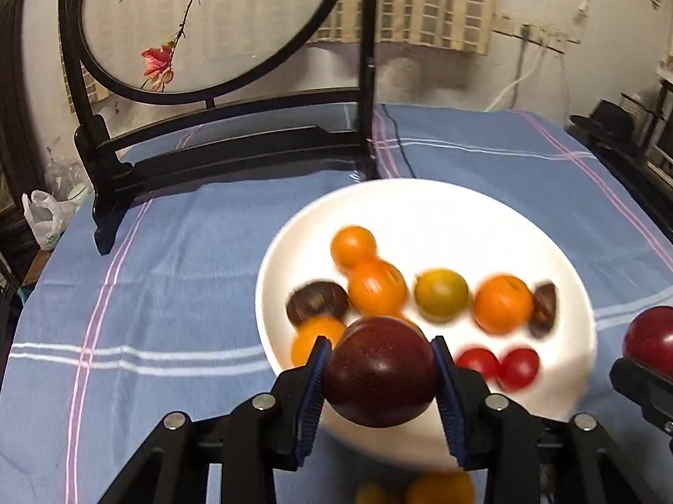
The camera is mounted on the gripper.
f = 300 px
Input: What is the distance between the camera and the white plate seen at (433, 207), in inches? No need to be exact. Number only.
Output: 11
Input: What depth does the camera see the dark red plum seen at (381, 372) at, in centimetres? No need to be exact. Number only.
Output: 9
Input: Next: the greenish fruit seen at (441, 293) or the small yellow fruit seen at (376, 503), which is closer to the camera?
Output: small yellow fruit
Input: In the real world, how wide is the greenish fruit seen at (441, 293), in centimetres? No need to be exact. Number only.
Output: 4
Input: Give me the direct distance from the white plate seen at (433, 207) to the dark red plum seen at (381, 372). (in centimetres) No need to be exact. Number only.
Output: 23
